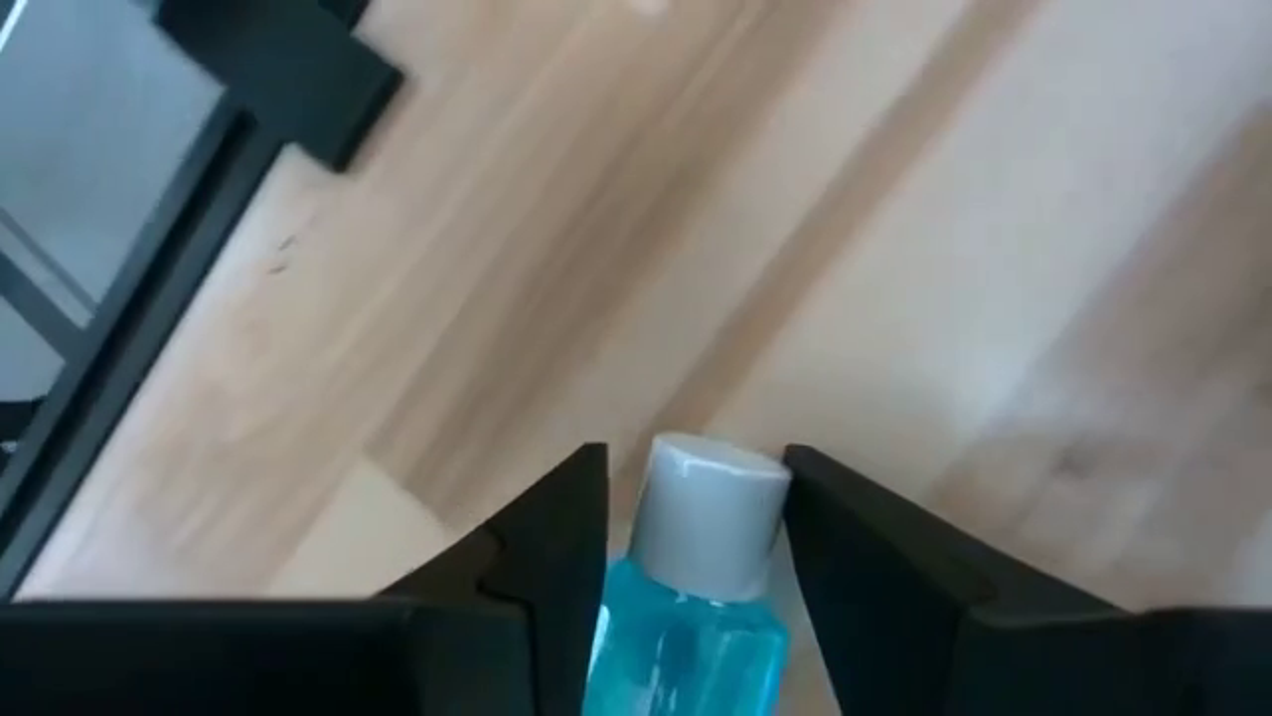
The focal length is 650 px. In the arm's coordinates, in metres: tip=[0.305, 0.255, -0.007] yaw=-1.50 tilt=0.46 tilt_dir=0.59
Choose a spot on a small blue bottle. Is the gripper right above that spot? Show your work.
Small blue bottle: pixel (694, 599)
Going straight down, the gripper lands at: (699, 469)
Gap right in the picture ≈ 0.001 m
Gap up in the picture ≈ -0.018 m
Picture right, in the arm's axes = (cos(yaw), sin(yaw)) = (cos(-1.50), sin(-1.50)) = (0.071, -0.997)
Picture up, in the arm's axes = (-sin(yaw), cos(yaw)) = (0.997, 0.071)
Move = gap right × picture right + gap up × picture up = 0.001 × (0.071, -0.997) + (-0.018) × (0.997, 0.071) = (-0.018, -0.002) m
Goal = tip + move = (0.305, 0.255) + (-0.018, -0.002) = (0.287, 0.253) m
Distance to move = √((-0.018)² + (-0.002)²) = 0.018 m
Lined up (within 0.02 m)? 0.018 < 0.02, so yes
